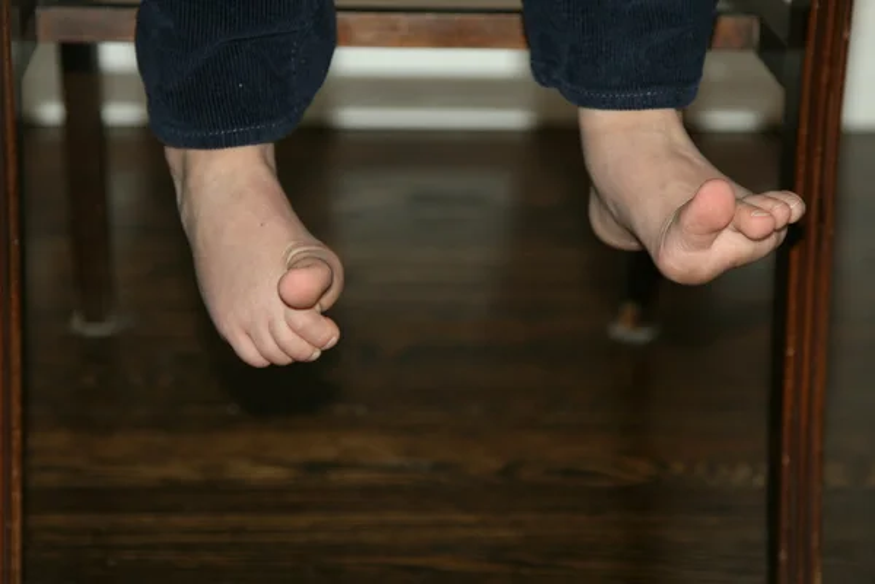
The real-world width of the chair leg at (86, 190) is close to 0.04 m.
